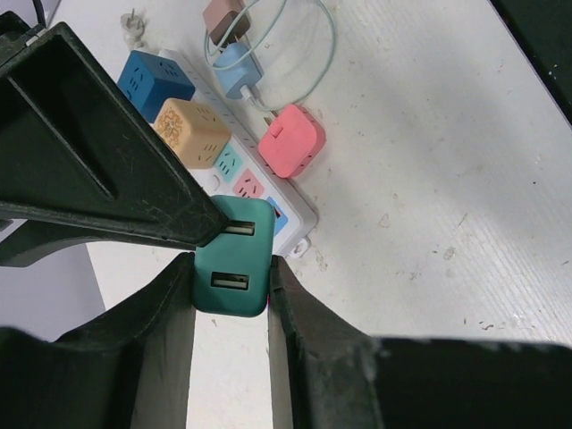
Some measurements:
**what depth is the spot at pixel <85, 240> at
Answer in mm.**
Somewhere near 171 mm.

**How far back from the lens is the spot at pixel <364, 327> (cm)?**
Depth: 38.1 cm.

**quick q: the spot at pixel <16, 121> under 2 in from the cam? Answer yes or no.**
No.

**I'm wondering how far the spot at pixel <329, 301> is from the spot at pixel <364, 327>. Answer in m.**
Roughly 0.042 m in a straight line.

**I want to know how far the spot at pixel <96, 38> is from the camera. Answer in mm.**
620 mm from the camera.

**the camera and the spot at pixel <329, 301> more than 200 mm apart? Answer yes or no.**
Yes.

